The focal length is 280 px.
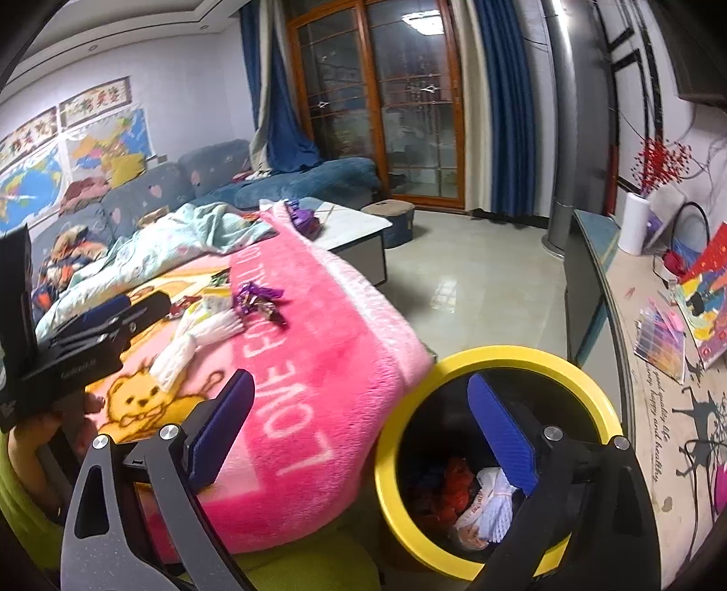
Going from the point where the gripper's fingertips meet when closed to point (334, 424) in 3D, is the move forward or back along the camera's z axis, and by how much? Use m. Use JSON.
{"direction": "forward", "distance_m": 0.084}

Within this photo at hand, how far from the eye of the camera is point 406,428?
269mm

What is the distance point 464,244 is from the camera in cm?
168.3

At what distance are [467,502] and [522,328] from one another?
2.876 feet

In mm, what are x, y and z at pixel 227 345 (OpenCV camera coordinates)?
(-164, 58, 311)

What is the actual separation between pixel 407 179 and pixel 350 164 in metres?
0.638

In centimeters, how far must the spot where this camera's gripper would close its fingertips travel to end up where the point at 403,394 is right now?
13.7

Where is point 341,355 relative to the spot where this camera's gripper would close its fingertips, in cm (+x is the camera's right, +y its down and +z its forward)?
(-2.1, 2.1, 14.5)

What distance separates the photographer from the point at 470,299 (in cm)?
122.3

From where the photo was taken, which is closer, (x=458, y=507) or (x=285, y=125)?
(x=458, y=507)

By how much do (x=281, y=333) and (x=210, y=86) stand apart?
371.9 centimetres

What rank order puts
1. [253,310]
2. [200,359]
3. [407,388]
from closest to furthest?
[407,388] → [200,359] → [253,310]

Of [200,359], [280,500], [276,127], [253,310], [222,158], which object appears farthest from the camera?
[222,158]

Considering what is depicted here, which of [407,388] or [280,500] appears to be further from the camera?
[407,388]

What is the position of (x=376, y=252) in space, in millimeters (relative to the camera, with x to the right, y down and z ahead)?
(59, -170, 1027)

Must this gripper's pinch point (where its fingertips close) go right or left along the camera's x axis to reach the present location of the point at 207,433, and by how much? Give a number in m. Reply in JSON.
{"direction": "left", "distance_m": 0.051}

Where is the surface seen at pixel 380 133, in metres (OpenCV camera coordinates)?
(0.170, -1.472, 2.189)

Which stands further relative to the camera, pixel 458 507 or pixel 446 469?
pixel 446 469

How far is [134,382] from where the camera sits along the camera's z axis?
26.3 centimetres

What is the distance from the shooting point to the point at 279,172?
228.8 centimetres

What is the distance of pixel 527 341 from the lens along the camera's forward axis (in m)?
0.961

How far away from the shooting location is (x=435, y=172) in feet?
7.360

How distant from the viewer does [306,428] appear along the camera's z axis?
213 mm

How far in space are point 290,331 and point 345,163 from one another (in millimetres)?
2088

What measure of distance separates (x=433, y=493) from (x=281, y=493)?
286mm

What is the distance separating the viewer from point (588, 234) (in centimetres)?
71.7

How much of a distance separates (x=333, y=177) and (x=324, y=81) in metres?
1.311
